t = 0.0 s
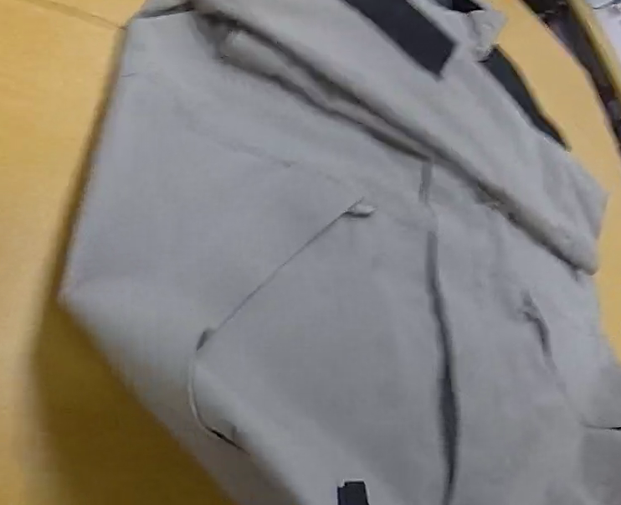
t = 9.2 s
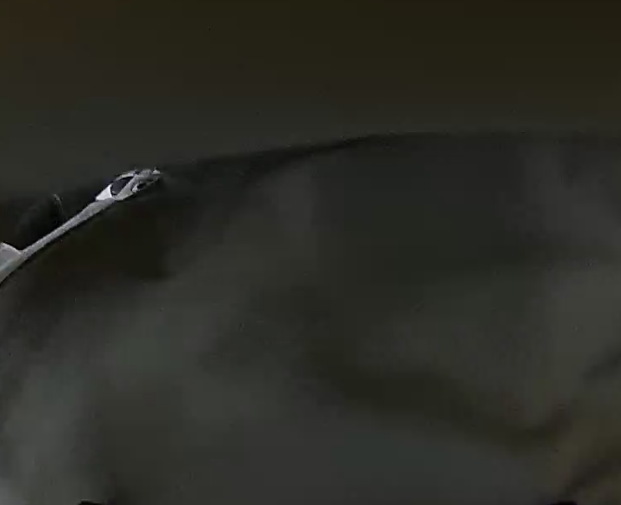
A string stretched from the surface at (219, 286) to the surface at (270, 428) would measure 4.6 cm.
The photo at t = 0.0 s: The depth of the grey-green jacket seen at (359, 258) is 31.9 cm.
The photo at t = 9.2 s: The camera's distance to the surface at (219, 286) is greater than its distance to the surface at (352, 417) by 2.8 cm.
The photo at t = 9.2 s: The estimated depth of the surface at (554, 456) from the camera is 11.0 cm.
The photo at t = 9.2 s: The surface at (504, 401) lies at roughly 11.8 cm from the camera.
